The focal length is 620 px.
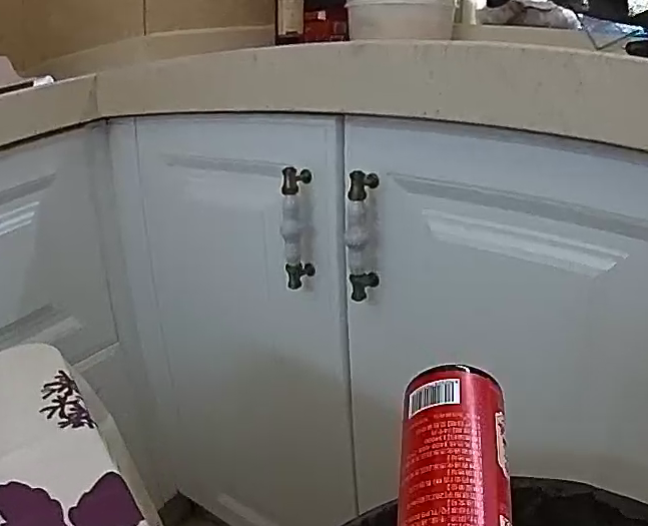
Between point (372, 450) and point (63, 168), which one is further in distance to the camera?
point (63, 168)

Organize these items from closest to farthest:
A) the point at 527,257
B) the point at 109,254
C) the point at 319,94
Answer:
the point at 527,257
the point at 319,94
the point at 109,254

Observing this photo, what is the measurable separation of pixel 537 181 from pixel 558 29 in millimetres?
587

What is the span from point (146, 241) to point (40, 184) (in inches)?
6.51

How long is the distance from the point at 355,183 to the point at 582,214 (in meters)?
0.190

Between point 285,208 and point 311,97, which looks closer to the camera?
point 311,97

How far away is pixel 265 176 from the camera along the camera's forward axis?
613 millimetres

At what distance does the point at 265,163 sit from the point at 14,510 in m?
0.427

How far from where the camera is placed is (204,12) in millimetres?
928

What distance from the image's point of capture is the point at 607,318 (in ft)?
1.395

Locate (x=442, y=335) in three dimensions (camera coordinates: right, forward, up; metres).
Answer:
(0.104, 0.530, -0.063)

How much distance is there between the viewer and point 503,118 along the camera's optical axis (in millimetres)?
413

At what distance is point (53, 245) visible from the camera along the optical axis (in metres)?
0.758

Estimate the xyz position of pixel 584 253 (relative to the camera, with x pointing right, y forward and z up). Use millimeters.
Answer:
(189, 424, 12)

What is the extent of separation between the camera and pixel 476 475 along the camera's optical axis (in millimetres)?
112

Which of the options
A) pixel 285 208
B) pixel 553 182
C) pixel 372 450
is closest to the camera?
pixel 553 182

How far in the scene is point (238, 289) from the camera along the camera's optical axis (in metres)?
0.693

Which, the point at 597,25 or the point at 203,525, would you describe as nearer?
the point at 597,25

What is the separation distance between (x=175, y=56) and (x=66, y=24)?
293 mm

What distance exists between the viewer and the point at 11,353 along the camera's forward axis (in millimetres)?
403

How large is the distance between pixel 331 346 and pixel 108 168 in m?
0.414

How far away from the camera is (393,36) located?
930 millimetres

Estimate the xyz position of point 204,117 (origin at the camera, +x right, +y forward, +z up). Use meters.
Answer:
(-0.132, 0.649, 0.160)
